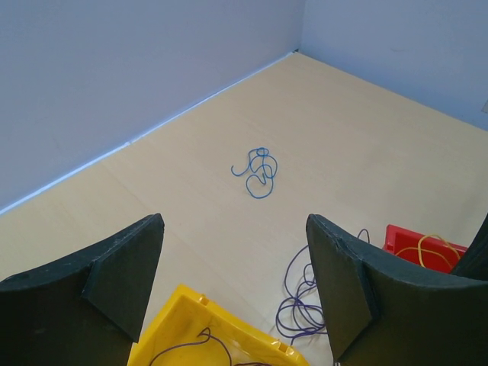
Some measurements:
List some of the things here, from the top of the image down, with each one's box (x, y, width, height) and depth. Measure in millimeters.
- blue cord: [231, 146, 47, 53], 526 mm
- red plastic bin: [383, 225, 84, 48], 361 mm
- blue cord: [275, 229, 95, 116], 367 mm
- yellow plastic bin: [128, 285, 181, 81], 335 mm

